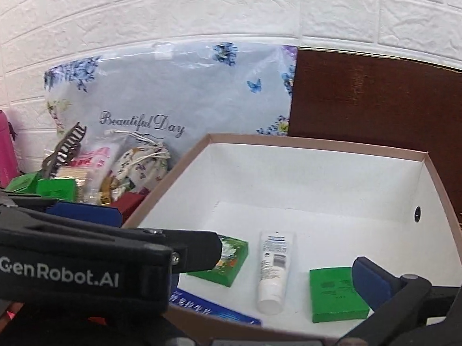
A gripper sweeps horizontally across the image from the left edge to the right edge. Which does it pass first, the hair clip or the white tube?
The hair clip

Reading the picture upward from its lower edge, which comes last, the white tube or the hair clip?
The hair clip

The arm must reach the hair clip, starting from the white tube; which direction across the image is that, left or right?
Left

Hit the plain green box at (x=335, y=299) from its right side, as seen in the image: would it move toward the picture's middle?
Yes

In image coordinates where y increases downward, which object has the smaller y value: the white tube or the hair clip?
The hair clip

Splitting the photo down the middle, which half would be wrong to throw away if the part of the plain green box at (x=335, y=299) is needed, left or right?
Right

